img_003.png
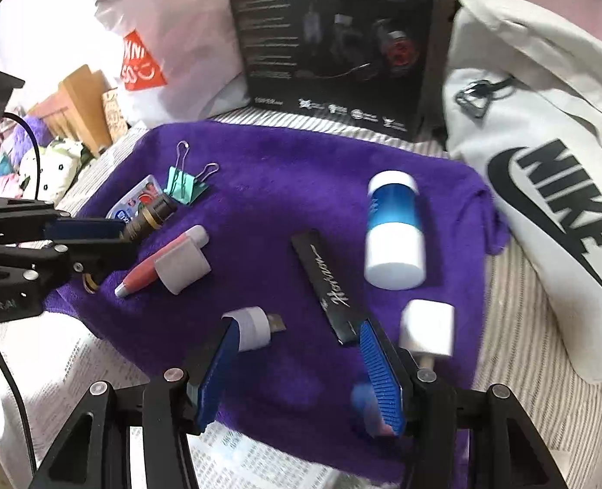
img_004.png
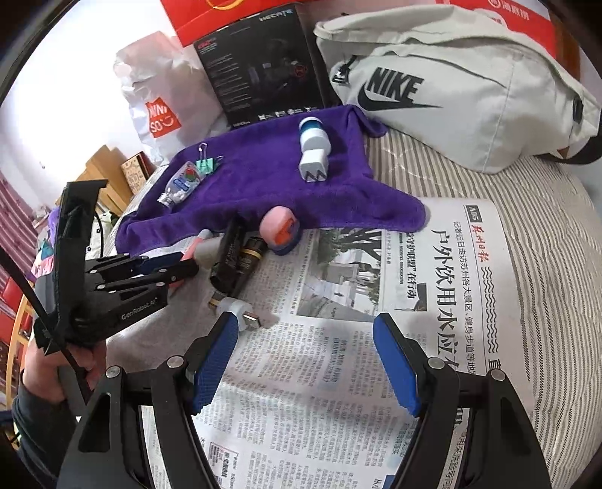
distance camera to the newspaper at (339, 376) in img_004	0.132 m.
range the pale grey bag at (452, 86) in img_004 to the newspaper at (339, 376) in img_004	0.285 m.
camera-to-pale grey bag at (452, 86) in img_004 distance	0.156 m.
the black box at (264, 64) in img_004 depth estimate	0.301 m.
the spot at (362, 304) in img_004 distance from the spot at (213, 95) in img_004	0.487 m.
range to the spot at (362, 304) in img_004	0.162 m.
